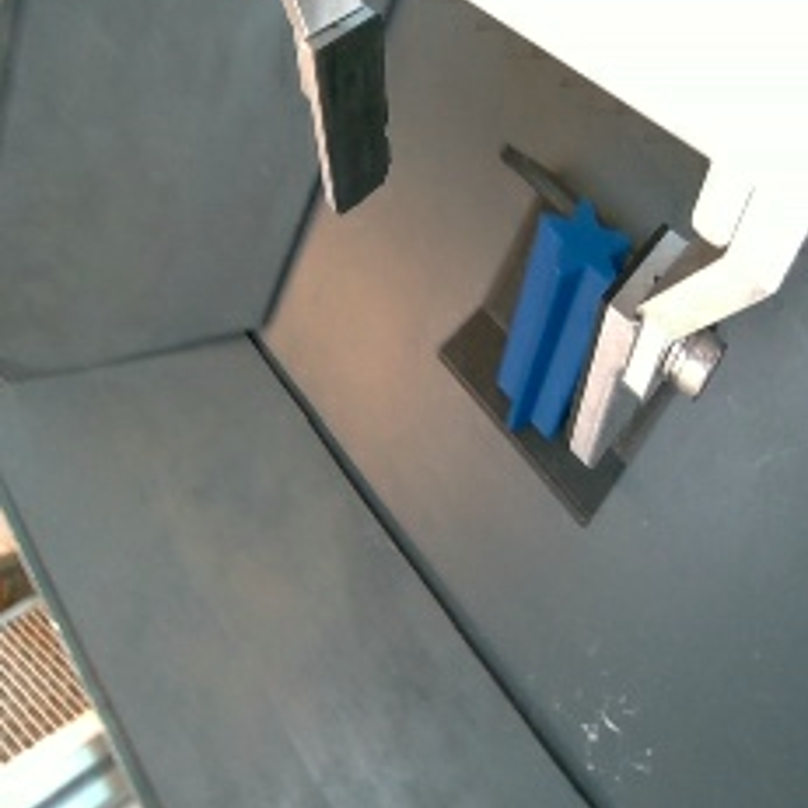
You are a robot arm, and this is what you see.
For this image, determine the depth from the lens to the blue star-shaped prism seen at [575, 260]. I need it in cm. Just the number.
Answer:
24.5
